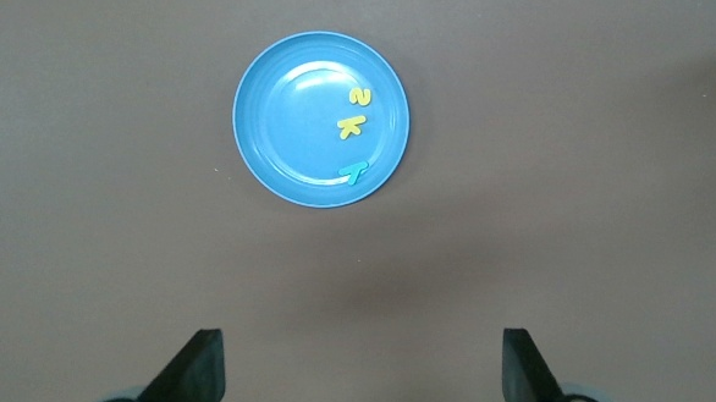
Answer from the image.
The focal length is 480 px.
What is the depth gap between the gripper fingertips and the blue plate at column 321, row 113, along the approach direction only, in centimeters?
39.1 cm
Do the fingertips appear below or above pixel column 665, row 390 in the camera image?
above
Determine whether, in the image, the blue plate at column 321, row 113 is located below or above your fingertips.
above
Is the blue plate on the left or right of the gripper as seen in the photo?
left
